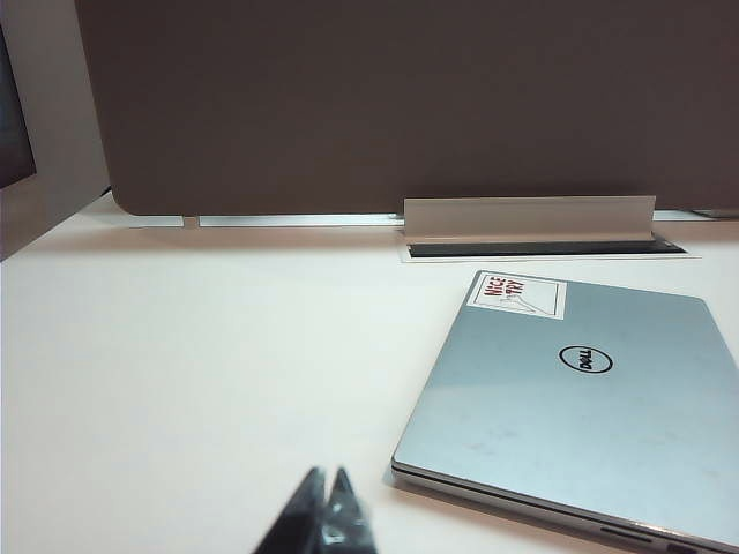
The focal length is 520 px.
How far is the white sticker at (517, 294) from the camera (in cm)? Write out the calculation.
Physical size ~ 9.2 cm
Opposite edges: (475, 288), (565, 301)
Apparent size = sqrt((565 - 475)**2 + (301 - 288)**2) = 91 px
Distance = focal length * physical size / apparent size = 520 * 9.2 / 91 = 52.6 cm
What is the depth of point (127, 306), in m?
0.567
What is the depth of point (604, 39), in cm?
71.1
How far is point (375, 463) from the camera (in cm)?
34.3
